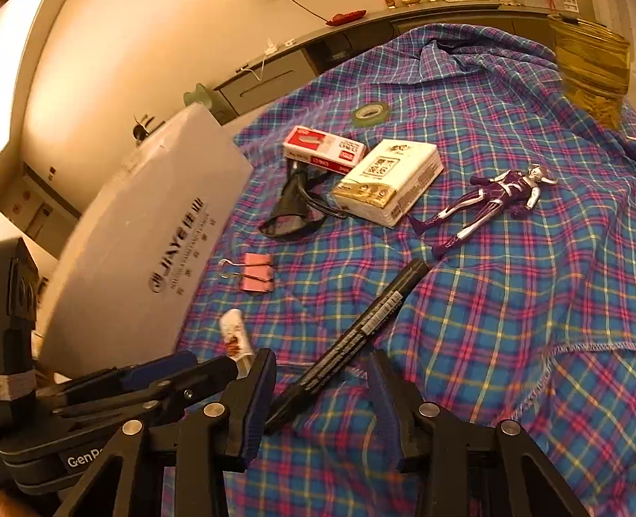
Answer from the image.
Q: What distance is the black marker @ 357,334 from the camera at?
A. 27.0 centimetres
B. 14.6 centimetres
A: B
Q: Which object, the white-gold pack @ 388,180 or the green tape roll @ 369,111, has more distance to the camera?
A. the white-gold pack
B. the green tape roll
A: B
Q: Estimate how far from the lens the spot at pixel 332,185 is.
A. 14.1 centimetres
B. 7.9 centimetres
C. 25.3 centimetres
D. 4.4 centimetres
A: C
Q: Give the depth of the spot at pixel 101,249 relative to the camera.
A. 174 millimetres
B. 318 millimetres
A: A
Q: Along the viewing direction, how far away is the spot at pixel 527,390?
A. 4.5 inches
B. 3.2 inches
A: B
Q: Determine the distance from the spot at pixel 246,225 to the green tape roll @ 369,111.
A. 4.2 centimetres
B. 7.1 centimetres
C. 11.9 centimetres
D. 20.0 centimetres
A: D
